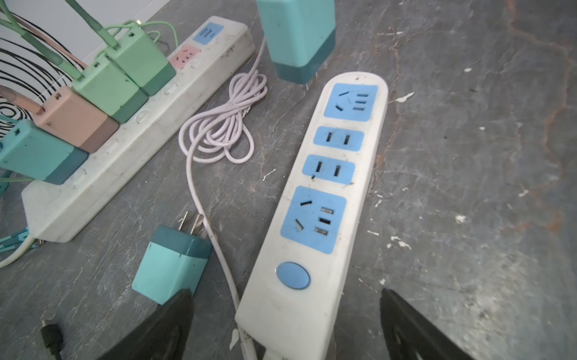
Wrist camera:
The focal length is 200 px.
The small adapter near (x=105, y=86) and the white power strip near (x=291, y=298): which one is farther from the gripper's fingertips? small adapter
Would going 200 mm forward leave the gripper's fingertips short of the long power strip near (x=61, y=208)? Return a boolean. false
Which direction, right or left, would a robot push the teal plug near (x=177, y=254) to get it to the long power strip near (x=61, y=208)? left
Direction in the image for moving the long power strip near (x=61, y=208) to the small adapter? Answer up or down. up
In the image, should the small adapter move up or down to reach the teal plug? down
